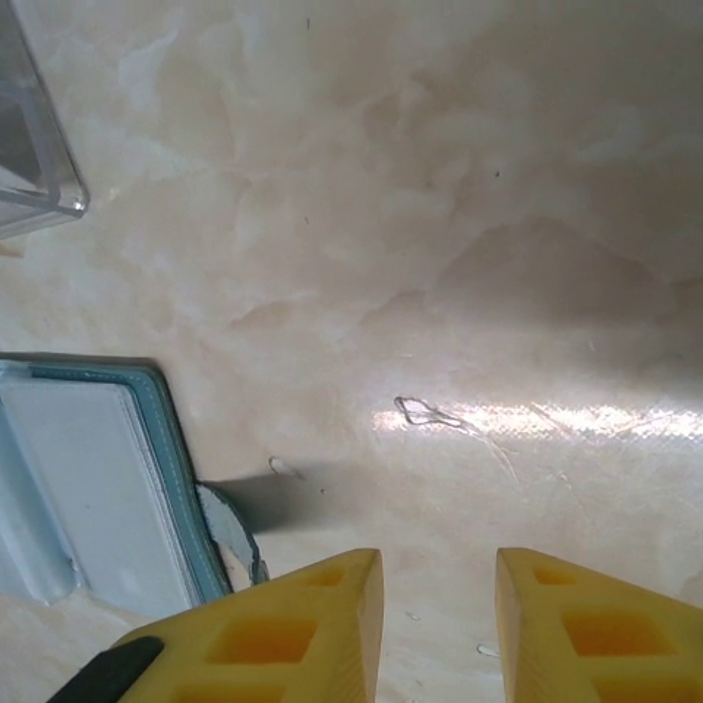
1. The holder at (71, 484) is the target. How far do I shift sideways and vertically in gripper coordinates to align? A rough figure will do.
13 centimeters to the left / 5 centimeters down
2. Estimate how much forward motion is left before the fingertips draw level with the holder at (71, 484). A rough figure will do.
Approximately 9 centimeters
